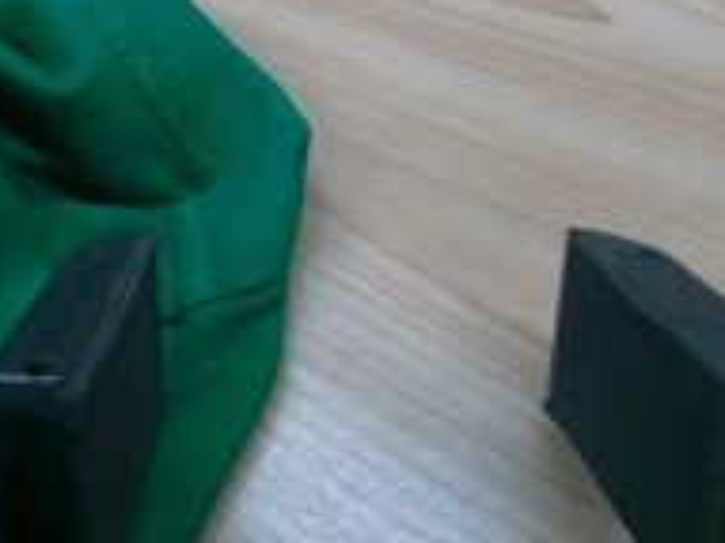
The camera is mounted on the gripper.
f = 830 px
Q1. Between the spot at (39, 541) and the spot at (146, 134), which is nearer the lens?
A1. I'd say the spot at (39, 541).

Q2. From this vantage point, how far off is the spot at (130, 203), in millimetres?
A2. Approximately 118 mm.

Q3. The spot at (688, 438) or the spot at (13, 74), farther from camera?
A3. The spot at (13, 74), it's more distant.

